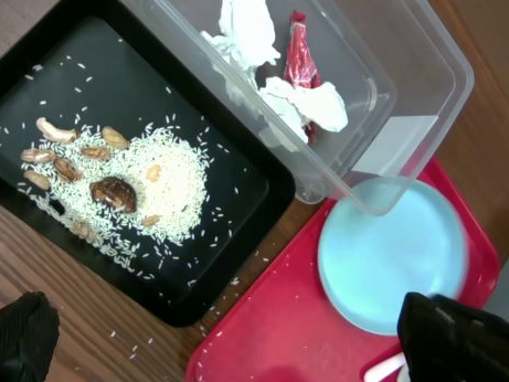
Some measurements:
1. Shift needed to aim at the black tray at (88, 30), excluding any forward motion? Use inches. A rough figure will do. Just the number. Use signs: + is left and down.
(+5, -2)
2. In the direction the gripper is pointing, how far off is the black tray? Use inches. A rough figure will do. Just the number.
11
3. What depth would a depth sensor at the camera report for the plate at (393, 254)? Use inches. A rough figure will do. Just the number.
18
4. Estimate the left/right move needed to align the gripper with the plate at (393, 254). Use inches. A rough figure will do. Just the number. Use signs: + is left.
-8
